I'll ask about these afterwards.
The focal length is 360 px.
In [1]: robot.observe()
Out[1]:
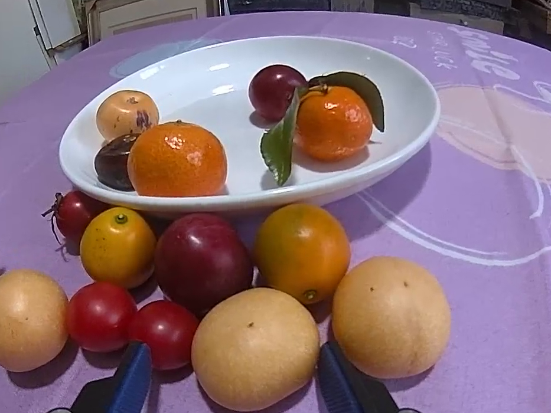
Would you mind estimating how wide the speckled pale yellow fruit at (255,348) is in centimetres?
4.3 centimetres.
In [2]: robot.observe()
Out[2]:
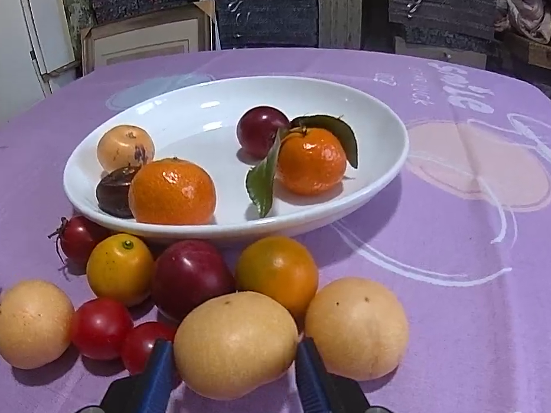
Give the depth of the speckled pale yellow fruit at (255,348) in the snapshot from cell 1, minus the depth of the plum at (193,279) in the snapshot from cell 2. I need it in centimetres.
-4.9 centimetres.
